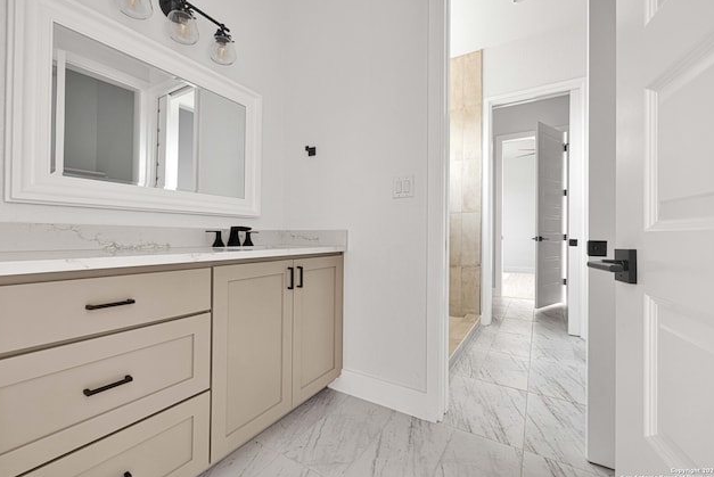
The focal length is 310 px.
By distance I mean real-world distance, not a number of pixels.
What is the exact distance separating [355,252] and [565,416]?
142cm

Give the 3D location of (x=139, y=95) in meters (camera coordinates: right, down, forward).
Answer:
(-1.02, -0.67, 1.44)

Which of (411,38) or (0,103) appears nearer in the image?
(0,103)

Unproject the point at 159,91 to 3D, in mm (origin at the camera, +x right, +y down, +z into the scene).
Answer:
(-969, -722, 1511)

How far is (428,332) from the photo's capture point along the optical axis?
164 cm

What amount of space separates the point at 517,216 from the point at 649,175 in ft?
25.7

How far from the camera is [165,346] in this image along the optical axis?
40.3 inches

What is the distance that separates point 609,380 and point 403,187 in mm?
1226

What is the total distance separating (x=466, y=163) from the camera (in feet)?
11.0

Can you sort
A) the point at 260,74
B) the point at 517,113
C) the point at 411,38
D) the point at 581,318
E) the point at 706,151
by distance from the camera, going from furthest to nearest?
1. the point at 517,113
2. the point at 581,318
3. the point at 260,74
4. the point at 411,38
5. the point at 706,151

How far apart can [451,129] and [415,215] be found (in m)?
2.23

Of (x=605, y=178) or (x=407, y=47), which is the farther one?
(x=407, y=47)

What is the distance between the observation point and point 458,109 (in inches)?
135

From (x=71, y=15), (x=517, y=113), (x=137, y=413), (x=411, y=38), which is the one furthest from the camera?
(x=517, y=113)

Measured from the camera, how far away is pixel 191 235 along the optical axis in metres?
1.64

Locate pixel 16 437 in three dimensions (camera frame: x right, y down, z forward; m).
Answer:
(-0.82, 0.48, 0.73)

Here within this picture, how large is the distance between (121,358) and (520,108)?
5.39 meters

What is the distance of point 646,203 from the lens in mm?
603

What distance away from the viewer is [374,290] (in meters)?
1.82

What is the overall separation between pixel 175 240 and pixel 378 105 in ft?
4.37

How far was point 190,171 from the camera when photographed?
5.40 feet

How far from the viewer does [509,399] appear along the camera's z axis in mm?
1820

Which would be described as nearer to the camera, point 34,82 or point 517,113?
point 34,82
